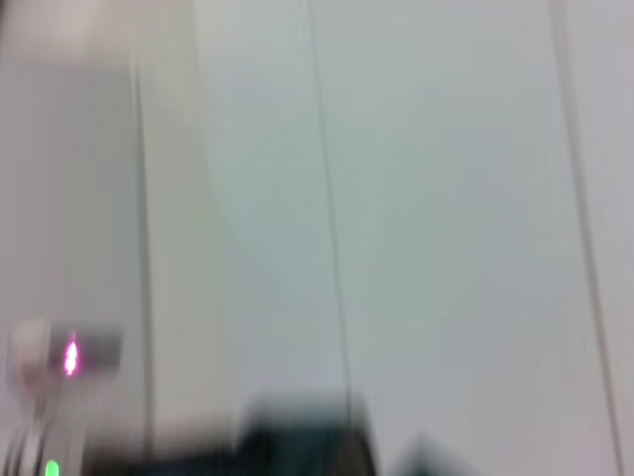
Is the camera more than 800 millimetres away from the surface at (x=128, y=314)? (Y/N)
Y
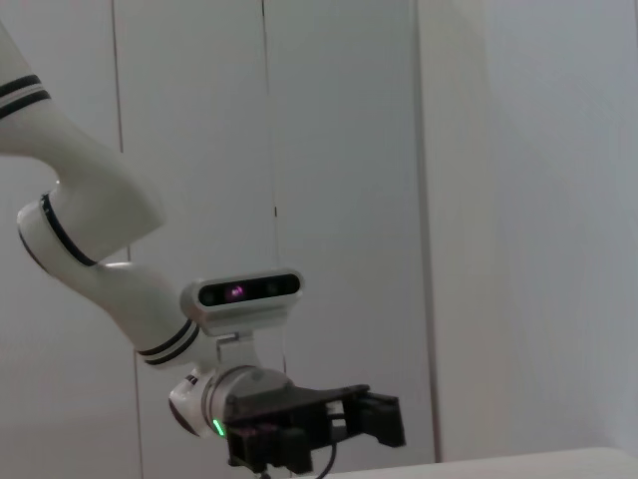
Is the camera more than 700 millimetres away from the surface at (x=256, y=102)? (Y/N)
Y
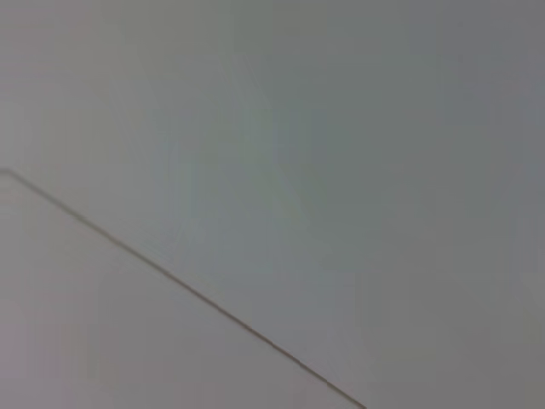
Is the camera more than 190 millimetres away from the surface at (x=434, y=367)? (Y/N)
Y
